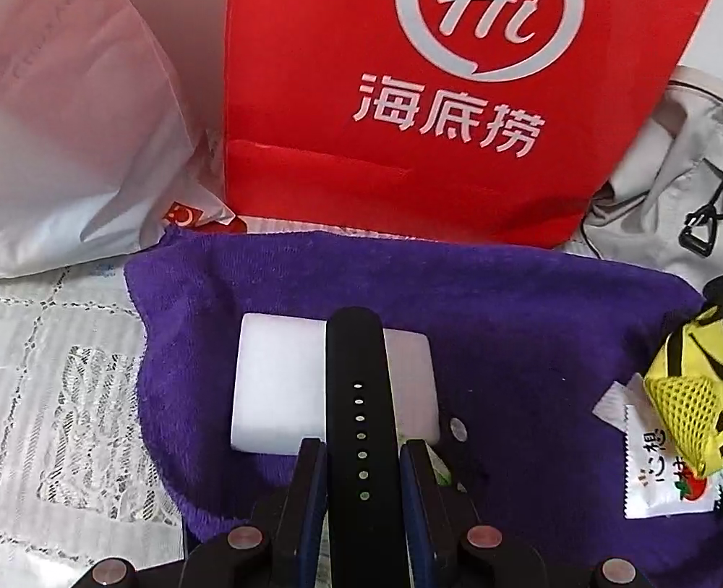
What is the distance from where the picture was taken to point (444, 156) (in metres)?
0.227

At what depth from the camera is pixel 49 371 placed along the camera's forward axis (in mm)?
172

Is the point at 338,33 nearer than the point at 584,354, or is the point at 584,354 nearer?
the point at 338,33

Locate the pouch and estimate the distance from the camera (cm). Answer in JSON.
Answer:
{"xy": [709, 409], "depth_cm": 14.9}

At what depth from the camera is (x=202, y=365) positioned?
16.0 centimetres

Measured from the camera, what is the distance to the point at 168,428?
14.0cm

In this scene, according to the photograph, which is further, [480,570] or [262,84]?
[262,84]

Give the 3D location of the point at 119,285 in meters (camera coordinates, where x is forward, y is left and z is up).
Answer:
(0.210, 0.127, 0.007)

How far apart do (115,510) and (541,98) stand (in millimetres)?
270

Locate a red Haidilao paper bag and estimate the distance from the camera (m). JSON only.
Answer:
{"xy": [442, 40], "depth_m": 0.176}

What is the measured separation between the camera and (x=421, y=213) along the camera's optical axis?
0.258 metres

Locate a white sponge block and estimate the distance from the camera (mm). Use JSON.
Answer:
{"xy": [272, 388], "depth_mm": 155}

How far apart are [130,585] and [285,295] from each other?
156 millimetres

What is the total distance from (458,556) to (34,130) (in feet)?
0.624

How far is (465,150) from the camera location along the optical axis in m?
0.224

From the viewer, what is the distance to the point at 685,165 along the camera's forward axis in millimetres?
244

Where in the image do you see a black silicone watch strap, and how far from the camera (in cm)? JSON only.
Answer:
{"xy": [366, 489], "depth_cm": 10.8}

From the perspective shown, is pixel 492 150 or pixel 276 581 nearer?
pixel 276 581

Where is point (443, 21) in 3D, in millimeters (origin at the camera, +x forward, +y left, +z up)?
(168, -36, 122)

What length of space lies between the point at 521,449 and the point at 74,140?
9.78 inches

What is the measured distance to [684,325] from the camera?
17.7 cm

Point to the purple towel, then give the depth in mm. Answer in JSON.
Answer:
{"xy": [514, 330], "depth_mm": 244}
